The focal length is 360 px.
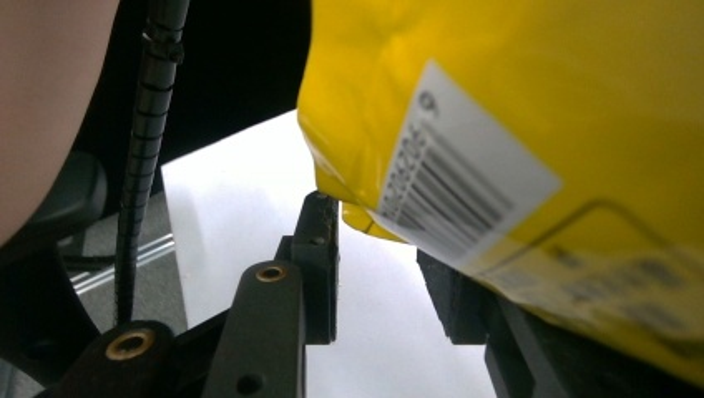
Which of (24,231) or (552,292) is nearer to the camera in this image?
(552,292)

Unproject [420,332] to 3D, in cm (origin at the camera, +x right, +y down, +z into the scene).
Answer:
(4.3, 8.3, 22.3)

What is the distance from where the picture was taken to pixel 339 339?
0.752 ft

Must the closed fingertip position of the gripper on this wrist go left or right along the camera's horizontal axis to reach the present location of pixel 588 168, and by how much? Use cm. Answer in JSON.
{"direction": "right", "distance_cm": 2.4}

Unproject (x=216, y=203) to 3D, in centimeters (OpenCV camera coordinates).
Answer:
(-12.4, 0.4, 33.2)

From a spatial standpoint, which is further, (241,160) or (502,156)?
(241,160)

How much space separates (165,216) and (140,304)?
13.00 inches

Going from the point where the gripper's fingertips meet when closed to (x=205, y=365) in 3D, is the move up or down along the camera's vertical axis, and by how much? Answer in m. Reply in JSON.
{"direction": "down", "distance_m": 0.024}

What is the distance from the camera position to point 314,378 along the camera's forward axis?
0.708 feet

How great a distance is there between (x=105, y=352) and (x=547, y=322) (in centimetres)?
7.3

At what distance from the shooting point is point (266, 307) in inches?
2.53

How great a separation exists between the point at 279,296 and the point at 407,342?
175 mm

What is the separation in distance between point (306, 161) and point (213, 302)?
0.496 ft

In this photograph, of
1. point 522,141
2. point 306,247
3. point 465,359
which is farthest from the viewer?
point 465,359

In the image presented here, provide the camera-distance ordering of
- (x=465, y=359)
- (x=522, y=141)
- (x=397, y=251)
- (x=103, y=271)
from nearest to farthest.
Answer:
1. (x=522, y=141)
2. (x=465, y=359)
3. (x=397, y=251)
4. (x=103, y=271)

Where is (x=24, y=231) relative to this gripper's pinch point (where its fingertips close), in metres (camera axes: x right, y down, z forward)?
(-0.211, 0.014, 0.109)

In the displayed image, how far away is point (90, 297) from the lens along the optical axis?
1.083 metres

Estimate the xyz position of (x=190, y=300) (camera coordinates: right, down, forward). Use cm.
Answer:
(-12.0, 7.7, 26.9)

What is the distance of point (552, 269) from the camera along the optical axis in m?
0.062

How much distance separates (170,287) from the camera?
3.507 ft

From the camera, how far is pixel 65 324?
31.0 centimetres

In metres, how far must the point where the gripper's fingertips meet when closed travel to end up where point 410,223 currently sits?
0.048

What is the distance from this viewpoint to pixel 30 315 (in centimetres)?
28.8

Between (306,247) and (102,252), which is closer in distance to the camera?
(306,247)

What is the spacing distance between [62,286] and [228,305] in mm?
154

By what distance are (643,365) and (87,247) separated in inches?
58.19

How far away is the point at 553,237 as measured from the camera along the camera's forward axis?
5.7cm
